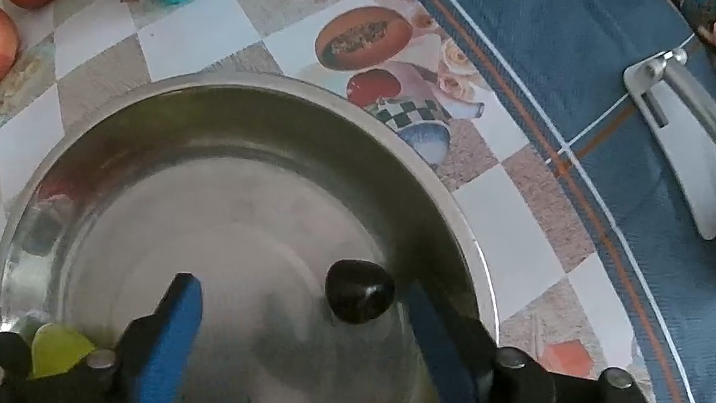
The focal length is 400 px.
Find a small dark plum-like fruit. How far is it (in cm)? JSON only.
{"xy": [358, 291], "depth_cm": 13.9}
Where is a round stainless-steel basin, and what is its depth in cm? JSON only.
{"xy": [240, 123], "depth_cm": 17.4}
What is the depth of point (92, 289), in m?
0.177
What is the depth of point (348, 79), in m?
0.189
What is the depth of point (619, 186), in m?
0.151
